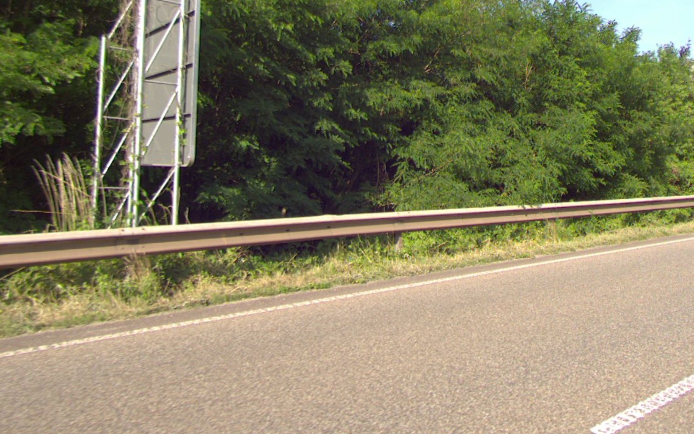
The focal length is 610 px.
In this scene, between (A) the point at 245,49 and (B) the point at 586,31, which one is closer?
(A) the point at 245,49

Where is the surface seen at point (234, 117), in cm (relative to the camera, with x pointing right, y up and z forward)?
(-273, 236, 1481)

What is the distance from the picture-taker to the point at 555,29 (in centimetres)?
1585

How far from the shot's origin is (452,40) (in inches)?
620

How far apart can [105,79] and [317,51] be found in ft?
15.6

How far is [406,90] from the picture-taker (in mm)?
14439

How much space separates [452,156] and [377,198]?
2659mm

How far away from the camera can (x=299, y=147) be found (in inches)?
528

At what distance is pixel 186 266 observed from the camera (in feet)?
40.6

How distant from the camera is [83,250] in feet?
20.6

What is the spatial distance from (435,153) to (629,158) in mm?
7456

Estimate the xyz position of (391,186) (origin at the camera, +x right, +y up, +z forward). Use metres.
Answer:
(1.18, 0.79, 15.90)

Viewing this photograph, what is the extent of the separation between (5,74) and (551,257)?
325 inches

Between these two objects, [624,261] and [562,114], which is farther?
[562,114]

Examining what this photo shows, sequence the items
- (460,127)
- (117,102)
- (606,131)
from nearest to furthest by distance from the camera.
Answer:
(117,102) → (460,127) → (606,131)

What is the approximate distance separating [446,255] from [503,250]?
49.3 inches

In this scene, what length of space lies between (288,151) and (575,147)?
23.3 ft

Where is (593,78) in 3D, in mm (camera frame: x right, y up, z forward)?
(6824, 3678, 16232)

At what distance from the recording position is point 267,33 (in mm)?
11629

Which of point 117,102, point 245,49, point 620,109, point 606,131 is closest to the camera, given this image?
point 117,102

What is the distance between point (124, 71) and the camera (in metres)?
10.1

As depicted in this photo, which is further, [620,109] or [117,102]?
[620,109]

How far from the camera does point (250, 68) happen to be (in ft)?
39.0
